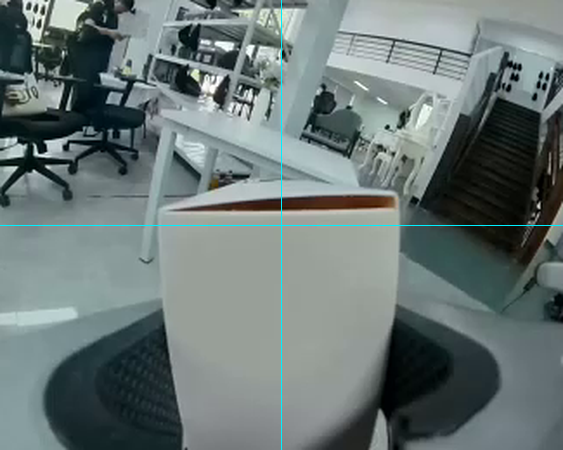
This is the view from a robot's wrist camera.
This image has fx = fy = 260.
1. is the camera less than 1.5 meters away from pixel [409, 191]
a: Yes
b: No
b
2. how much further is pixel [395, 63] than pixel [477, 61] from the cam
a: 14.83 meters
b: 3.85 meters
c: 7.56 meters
b
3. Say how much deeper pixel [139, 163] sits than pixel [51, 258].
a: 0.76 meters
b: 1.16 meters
b
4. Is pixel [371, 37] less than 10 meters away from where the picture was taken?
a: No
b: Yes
b
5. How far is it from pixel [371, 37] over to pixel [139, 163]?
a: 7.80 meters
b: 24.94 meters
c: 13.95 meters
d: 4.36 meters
a
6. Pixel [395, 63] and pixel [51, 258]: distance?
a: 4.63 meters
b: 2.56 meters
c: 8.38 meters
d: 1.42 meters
c
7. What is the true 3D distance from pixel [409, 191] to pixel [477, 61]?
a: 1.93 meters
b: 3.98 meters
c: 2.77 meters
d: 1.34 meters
a
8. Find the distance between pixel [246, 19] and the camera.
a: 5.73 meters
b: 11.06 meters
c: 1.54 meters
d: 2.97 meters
c
